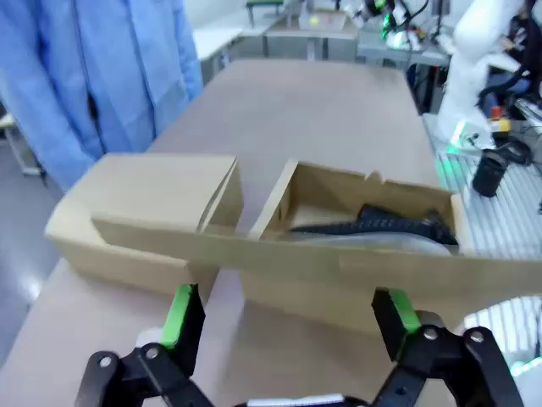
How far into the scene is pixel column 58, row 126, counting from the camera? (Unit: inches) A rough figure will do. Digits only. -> 19
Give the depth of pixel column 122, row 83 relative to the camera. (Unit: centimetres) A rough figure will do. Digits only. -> 55
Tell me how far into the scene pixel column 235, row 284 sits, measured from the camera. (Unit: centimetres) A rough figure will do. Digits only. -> 39
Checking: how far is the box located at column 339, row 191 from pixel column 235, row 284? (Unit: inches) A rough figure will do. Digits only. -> 8
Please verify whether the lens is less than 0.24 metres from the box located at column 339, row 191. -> No
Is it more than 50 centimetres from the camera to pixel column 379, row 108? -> Yes
